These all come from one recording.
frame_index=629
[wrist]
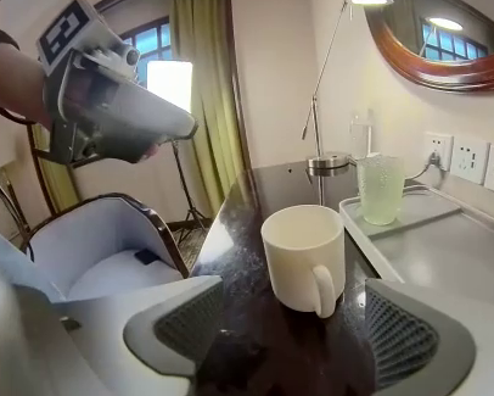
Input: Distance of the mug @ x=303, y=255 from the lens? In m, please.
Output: About 0.142 meters.
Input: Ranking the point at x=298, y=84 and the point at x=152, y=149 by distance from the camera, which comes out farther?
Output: The point at x=298, y=84.
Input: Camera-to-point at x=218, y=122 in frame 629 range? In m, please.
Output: About 1.378 meters.
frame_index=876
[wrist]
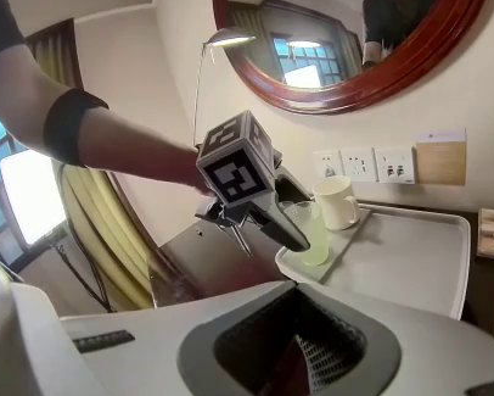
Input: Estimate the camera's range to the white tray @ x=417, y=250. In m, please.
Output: About 0.212 meters.
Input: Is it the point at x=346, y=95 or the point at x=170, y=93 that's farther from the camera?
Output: The point at x=170, y=93.
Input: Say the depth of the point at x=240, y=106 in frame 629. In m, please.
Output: About 1.247 meters.
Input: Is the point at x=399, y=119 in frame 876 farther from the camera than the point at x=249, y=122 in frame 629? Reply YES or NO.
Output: NO.
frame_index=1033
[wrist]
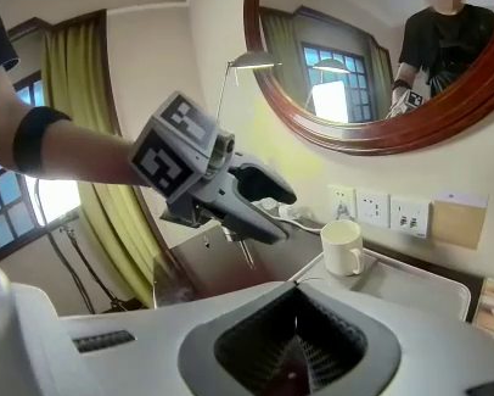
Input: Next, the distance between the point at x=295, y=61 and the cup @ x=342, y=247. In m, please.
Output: About 0.486 meters.
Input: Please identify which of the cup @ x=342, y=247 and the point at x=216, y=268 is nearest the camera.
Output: The cup @ x=342, y=247.
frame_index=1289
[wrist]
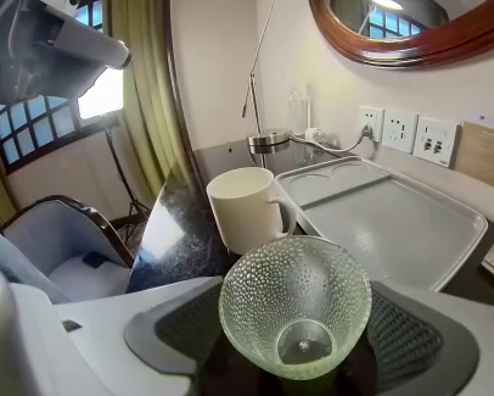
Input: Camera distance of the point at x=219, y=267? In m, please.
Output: About 0.235 meters.
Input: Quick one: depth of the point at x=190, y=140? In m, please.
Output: About 1.324 meters.
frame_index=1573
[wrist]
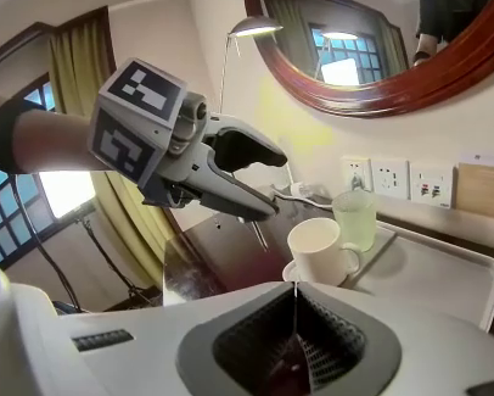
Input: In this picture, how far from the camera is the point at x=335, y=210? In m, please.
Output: About 0.294 meters.
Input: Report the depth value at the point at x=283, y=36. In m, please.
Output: About 0.412 meters.
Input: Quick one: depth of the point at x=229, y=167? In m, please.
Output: About 0.269 meters.
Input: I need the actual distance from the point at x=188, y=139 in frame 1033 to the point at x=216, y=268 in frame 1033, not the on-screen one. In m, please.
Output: About 0.477 meters.
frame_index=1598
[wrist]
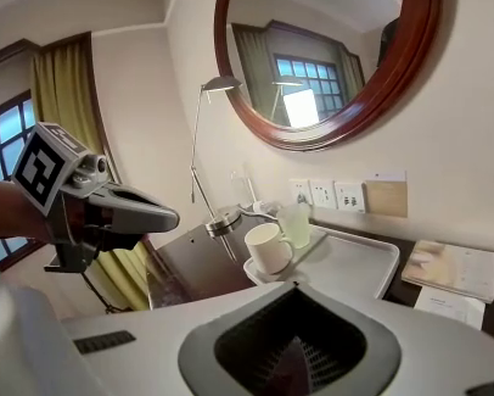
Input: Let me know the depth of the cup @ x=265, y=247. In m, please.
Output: About 0.385 meters.
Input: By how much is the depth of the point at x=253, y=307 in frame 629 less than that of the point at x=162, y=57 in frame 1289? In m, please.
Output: 0.837 meters.
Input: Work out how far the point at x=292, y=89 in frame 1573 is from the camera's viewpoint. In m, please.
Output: About 0.465 meters.
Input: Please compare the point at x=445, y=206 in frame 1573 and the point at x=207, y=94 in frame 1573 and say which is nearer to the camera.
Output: The point at x=445, y=206 in frame 1573.
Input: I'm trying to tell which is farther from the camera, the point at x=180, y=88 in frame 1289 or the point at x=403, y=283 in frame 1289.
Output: The point at x=180, y=88 in frame 1289.
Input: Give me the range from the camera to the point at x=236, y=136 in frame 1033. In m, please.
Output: About 0.979 meters.
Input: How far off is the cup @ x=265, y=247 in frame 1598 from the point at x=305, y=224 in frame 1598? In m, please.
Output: About 0.121 meters.
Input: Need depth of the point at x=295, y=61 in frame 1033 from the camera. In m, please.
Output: About 0.413 meters.
